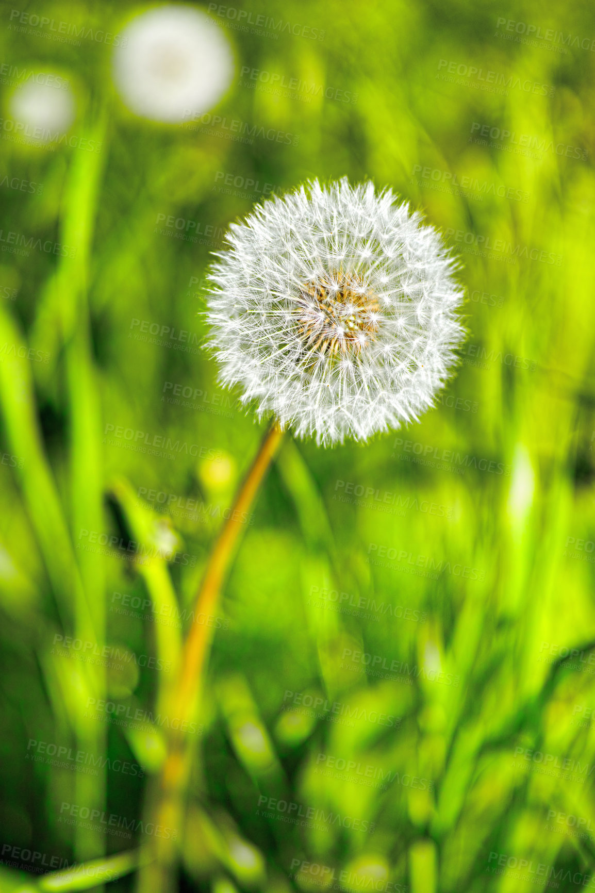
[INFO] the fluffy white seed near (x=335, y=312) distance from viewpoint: 10.4 centimetres
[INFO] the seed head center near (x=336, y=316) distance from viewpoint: 10.4 centimetres
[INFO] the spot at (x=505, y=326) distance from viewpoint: 15.1 centimetres
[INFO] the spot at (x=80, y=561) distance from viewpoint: 14.2 centimetres
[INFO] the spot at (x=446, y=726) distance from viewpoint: 13.1 centimetres
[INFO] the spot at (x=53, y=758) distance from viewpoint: 14.7 centimetres
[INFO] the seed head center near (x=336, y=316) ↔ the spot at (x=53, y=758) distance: 12.2 centimetres
